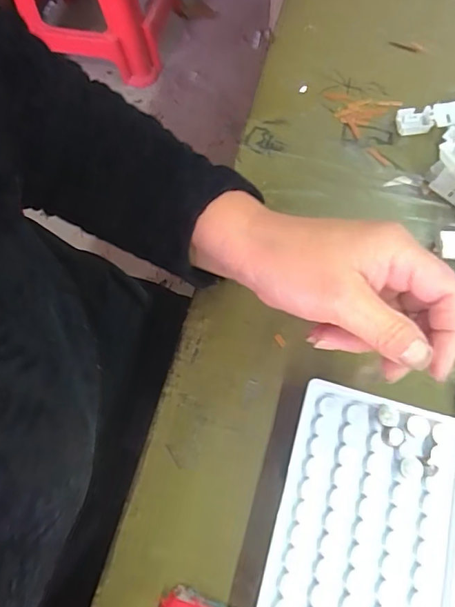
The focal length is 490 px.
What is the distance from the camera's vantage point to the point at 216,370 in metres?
0.33

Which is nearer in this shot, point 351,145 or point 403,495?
point 403,495

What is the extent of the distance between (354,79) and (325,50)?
0.05 meters

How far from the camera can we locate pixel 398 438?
0.925ft

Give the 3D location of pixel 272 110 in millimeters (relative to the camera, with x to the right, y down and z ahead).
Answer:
(38, -163, 394)

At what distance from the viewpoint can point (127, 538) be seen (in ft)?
0.98

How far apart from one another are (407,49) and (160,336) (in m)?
0.34

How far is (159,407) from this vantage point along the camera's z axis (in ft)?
1.07

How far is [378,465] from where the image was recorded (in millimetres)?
282

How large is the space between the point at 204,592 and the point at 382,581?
9.7cm

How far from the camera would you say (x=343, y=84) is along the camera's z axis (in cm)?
39.7

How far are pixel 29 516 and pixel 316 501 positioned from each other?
5.87 inches

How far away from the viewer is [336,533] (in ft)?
0.90

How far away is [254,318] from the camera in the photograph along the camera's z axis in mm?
340

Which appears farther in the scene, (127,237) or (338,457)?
(127,237)

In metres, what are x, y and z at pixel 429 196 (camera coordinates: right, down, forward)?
(0.153, -0.082, 0.361)

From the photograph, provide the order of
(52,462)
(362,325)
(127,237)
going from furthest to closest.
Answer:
(127,237), (362,325), (52,462)

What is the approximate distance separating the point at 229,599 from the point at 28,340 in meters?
0.19

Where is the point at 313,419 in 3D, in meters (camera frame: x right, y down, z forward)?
(0.050, 0.066, 0.293)

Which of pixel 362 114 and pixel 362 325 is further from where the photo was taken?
pixel 362 114

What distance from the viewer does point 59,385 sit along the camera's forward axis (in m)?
0.21

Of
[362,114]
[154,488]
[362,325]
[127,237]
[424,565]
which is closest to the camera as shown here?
[362,325]

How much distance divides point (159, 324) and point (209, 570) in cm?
22.3
